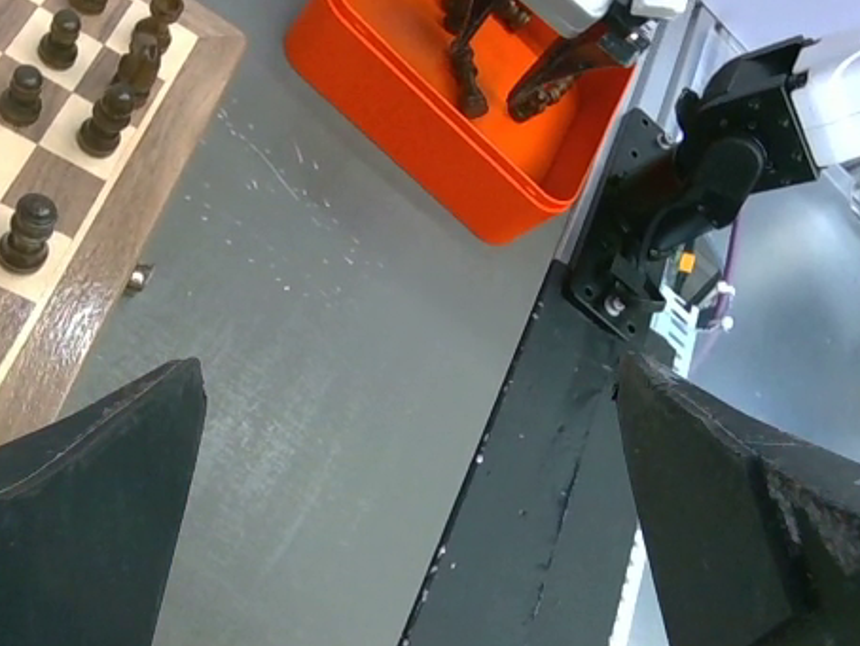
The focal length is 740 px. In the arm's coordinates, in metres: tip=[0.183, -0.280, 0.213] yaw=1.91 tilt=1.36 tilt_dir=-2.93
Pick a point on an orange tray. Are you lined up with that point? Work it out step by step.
Orange tray: pixel (368, 42)
Going straight down, the gripper lands at: (163, 510)
Gap right in the image ≈ 0.057 m
Gap up in the image ≈ 0.231 m
Image right, in the arm's axes = (cos(yaw), sin(yaw)) = (cos(1.91), sin(1.91)) = (-0.333, 0.943)
Image up, in the arm's axes = (-sin(yaw), cos(yaw)) = (-0.943, -0.333)
Move = gap right · image right + gap up · image up = 0.057 · (-0.333, 0.943) + 0.231 · (-0.943, -0.333) = (-0.237, -0.023) m
Target = tip + move = (0.183, -0.280) + (-0.237, -0.023) = (-0.054, -0.303) m
Length of the move = √((-0.237)² + (-0.023)²) = 0.238 m
Lined up (within 0.02 m)? 0.238 ≥ 0.02, so no
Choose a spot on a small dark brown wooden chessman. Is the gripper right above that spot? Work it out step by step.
Small dark brown wooden chessman: pixel (99, 133)
Going straight down, the gripper lands at: (163, 510)
Gap right in the image ≈ -0.057 m
Gap up in the image ≈ 0.138 m
Image right, in the arm's axes = (cos(yaw), sin(yaw)) = (cos(1.91), sin(1.91)) = (-0.333, 0.943)
Image up, in the arm's axes = (-sin(yaw), cos(yaw)) = (-0.943, -0.333)
Move = gap right · image right + gap up · image up = -0.057 · (-0.333, 0.943) + 0.138 · (-0.943, -0.333) = (-0.111, -0.100) m
Target = tip + move = (0.183, -0.280) + (-0.111, -0.100) = (0.072, -0.380) m
Length of the move = √((-0.111)² + (-0.100)²) = 0.149 m
Lined up (within 0.02 m)? 0.149 ≥ 0.02, so no
